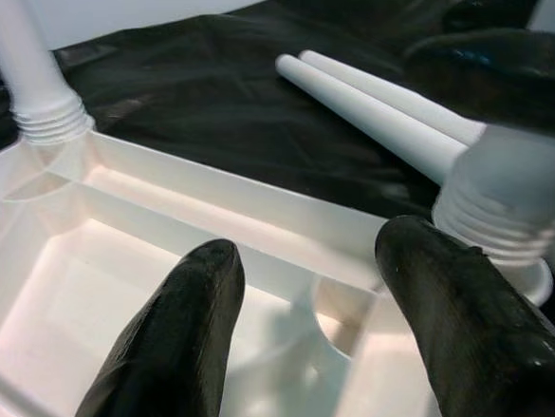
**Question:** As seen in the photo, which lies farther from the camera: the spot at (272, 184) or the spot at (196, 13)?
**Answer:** The spot at (196, 13)

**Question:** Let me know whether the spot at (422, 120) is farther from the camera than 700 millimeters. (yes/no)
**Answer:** No

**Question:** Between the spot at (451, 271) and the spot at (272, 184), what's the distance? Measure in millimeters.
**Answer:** Approx. 200 millimeters

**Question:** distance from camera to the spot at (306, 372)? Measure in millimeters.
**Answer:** Approx. 165 millimeters

